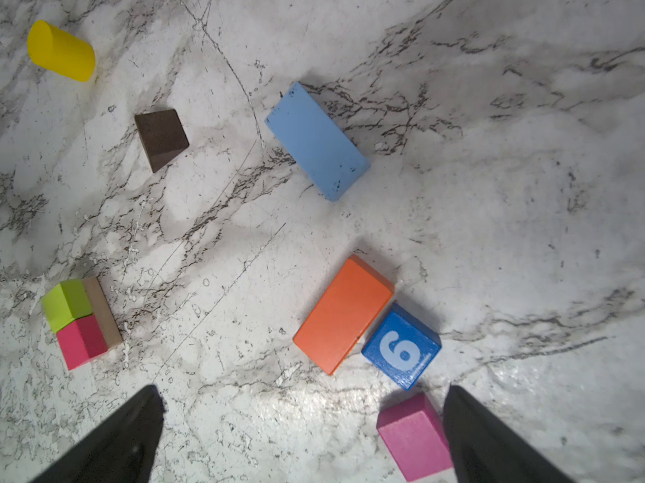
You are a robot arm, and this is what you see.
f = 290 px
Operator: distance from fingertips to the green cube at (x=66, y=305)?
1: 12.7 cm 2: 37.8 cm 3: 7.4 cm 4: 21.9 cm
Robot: 4: 21.9 cm
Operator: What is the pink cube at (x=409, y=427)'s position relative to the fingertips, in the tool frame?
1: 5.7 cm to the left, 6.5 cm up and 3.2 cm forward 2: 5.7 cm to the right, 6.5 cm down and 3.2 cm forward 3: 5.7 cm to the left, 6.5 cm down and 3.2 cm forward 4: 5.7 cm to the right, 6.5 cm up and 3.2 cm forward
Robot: 2: 5.7 cm to the right, 6.5 cm down and 3.2 cm forward
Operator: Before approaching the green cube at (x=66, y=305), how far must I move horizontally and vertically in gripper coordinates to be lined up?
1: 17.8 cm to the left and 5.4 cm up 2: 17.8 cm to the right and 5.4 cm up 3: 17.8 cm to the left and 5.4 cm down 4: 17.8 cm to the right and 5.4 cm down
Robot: 3: 17.8 cm to the left and 5.4 cm down
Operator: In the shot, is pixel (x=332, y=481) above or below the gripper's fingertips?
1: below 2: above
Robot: 1: below
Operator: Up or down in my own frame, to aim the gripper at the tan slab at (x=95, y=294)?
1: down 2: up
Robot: 1: down
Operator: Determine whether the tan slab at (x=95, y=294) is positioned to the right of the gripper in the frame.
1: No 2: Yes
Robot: 1: No
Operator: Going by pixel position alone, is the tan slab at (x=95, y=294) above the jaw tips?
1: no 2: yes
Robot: 2: yes
